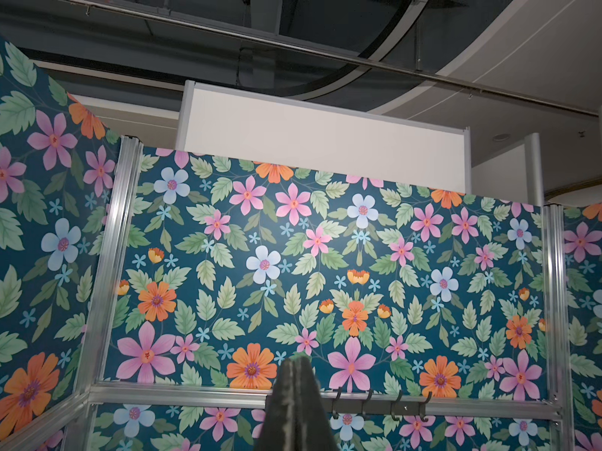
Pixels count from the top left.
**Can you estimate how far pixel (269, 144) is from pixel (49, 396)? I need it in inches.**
The real-world distance between pixel (49, 396) and pixel (269, 144) is approximately 29.2 in.

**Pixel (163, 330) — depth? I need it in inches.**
The estimated depth of pixel (163, 330) from the camera is 23.7 in.

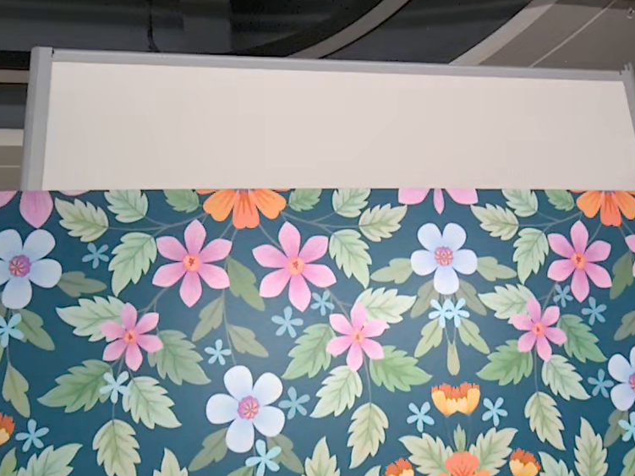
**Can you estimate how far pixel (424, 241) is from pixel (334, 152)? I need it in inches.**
The real-world distance between pixel (334, 152) and pixel (424, 241) is approximately 8.9 in.

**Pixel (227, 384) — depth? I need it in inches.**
The estimated depth of pixel (227, 384) from the camera is 26.0 in.

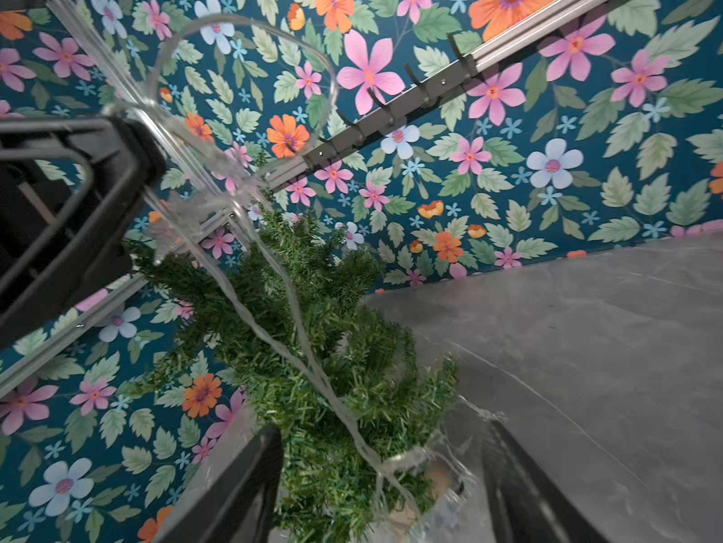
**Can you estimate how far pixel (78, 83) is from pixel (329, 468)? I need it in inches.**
The real-world distance between pixel (329, 468) and pixel (78, 83) is approximately 38.9 in.

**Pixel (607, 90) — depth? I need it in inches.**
The estimated depth of pixel (607, 90) from the camera is 16.9 in.

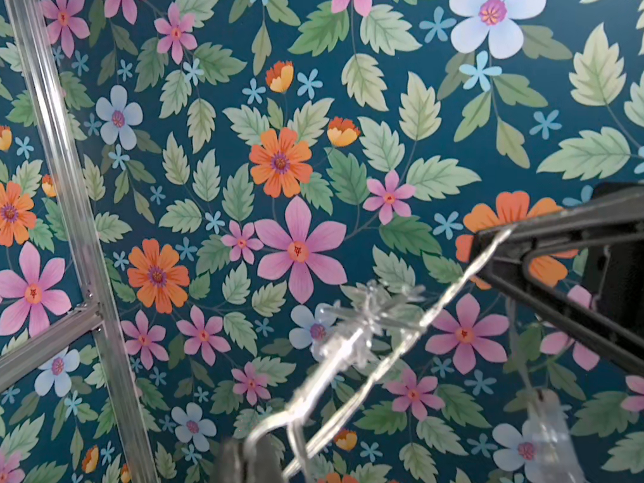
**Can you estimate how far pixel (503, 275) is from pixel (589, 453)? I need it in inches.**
The real-world distance between pixel (589, 453) and pixel (503, 275) is approximately 21.9 in.

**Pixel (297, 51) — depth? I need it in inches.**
The estimated depth of pixel (297, 51) from the camera is 20.3 in.

